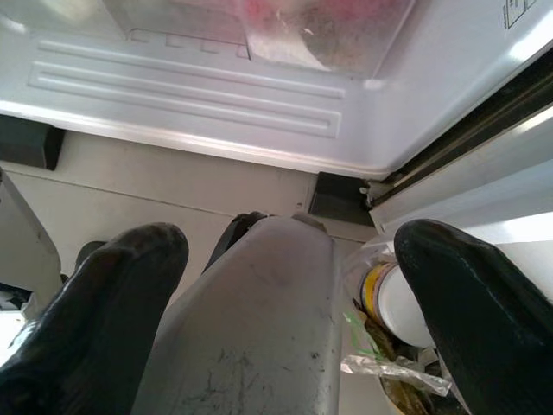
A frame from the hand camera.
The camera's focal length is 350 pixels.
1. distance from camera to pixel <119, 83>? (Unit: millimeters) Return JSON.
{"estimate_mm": 459}
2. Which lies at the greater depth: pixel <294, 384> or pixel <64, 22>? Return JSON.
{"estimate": "pixel <64, 22>"}
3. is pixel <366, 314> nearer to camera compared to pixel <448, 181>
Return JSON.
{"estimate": false}
